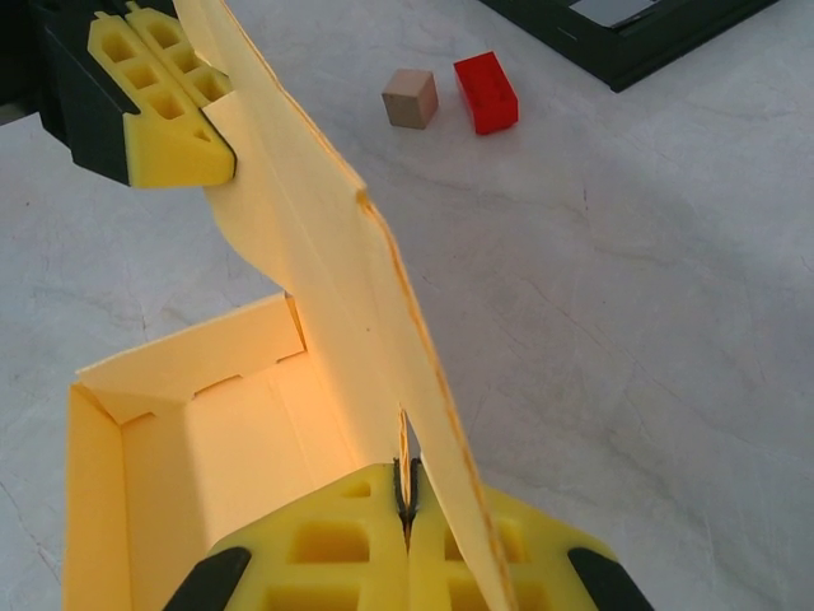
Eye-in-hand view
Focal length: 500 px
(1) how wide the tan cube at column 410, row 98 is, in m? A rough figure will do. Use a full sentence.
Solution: The breadth of the tan cube at column 410, row 98 is about 0.04 meters.
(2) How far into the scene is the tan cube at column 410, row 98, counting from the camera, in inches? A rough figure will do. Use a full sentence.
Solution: The tan cube at column 410, row 98 has a depth from the camera of 14 inches.
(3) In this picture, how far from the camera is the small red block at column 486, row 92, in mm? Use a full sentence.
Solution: The small red block at column 486, row 92 has a depth from the camera of 358 millimeters.
